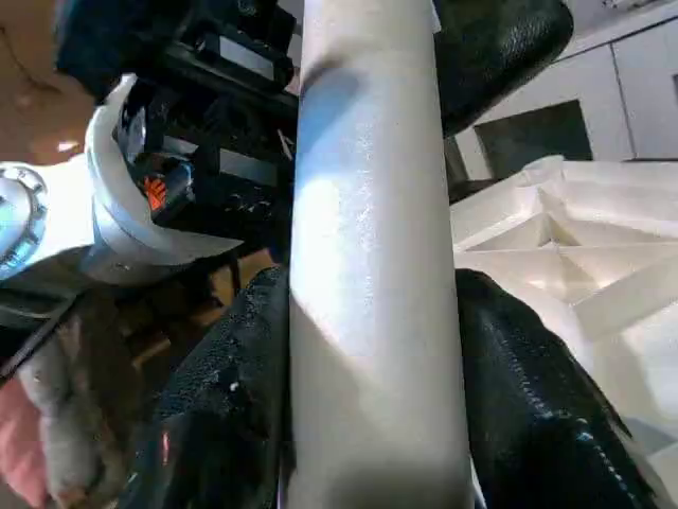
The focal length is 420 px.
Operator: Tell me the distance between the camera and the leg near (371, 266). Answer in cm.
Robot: 8.3
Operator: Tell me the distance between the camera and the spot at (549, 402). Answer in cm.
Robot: 6.1
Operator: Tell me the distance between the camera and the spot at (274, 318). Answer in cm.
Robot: 8.5
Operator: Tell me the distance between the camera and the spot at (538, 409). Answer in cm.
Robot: 6.2
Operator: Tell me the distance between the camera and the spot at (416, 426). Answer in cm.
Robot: 7.5
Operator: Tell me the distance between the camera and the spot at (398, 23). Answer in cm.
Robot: 9.9
